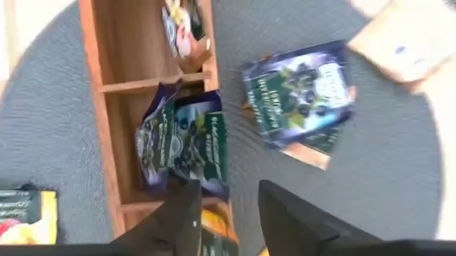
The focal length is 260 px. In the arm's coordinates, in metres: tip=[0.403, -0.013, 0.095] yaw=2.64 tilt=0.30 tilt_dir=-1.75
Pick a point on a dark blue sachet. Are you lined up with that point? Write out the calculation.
Dark blue sachet: at (183, 144)
Spot straight below the gripper: (232, 160)
Gap right in the picture: about -0.031 m
Gap up in the picture: about 0.015 m
Picture right, in the arm's axes = (cos(yaw), sin(yaw)) = (cos(2.64), sin(2.64)) = (-0.877, 0.481)
Picture up, in the arm's axes = (-sin(yaw), cos(yaw)) = (-0.481, -0.877)
Move = gap right * picture right + gap up * picture up = -0.031 * (-0.877, 0.481) + 0.015 * (-0.481, -0.877) = (0.020, -0.028) m
New position = tip + move = (0.403, -0.013) + (0.020, -0.028) = (0.423, -0.041) m
Distance to move = sqrt(0.020^2 + (-0.028)^2) = 0.034 m
Lined up (within 0.02 m)? 0.034 >= 0.02, so no
